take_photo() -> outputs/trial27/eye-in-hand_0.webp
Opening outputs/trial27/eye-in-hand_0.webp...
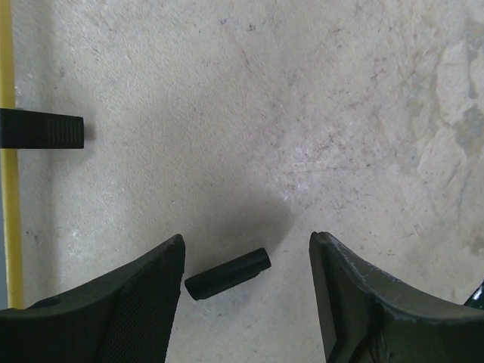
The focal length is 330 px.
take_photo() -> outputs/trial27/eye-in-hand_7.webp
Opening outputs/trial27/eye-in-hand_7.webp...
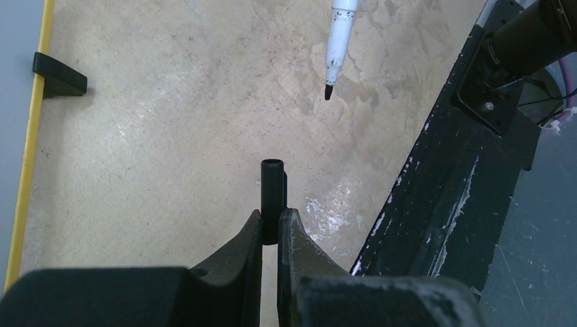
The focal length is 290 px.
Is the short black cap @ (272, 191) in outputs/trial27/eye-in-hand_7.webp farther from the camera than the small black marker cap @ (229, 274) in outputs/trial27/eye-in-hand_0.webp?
No
